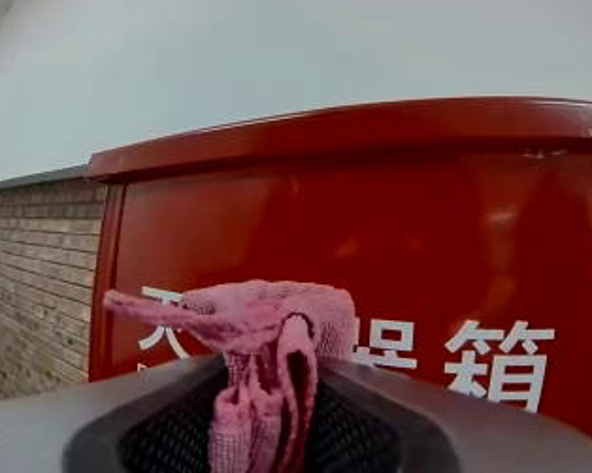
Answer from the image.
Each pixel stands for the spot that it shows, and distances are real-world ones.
The distance from the point at (127, 21) to the point at (404, 302) is 1145 millimetres.
The distance from the point at (374, 319) to the point at (449, 80) is 349 millimetres.
The distance from the point at (155, 238) to the point at (400, 338) is 151 millimetres.
From the lens, the point at (374, 319) is about 122 millimetres away.
Along the camera's viewing axis, the point at (166, 193) is 171 millimetres out.
Looking through the camera, the point at (155, 238) is about 171 millimetres away.
In camera coordinates, the point at (404, 302) has a depth of 119 millimetres.
Of the two, the point at (127, 21) and the point at (449, 80), the farther is the point at (127, 21).
